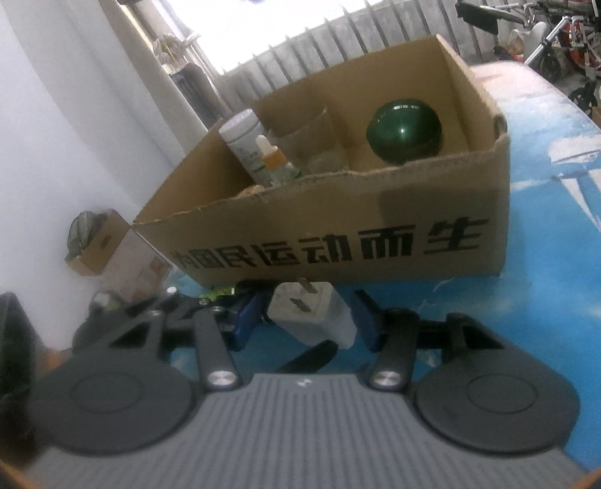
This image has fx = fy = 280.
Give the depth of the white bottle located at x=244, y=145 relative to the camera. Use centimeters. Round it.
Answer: I'd say 34 cm.
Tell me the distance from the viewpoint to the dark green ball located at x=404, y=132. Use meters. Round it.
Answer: The dark green ball located at x=404, y=132 sits about 0.26 m away.
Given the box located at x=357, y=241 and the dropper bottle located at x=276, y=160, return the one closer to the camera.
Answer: The box is the nearer one.
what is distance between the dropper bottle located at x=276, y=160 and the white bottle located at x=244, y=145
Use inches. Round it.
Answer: approx 4 in
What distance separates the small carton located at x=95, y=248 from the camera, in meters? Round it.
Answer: Estimated at 1.01 m.
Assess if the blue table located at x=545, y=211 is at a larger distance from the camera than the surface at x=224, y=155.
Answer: No
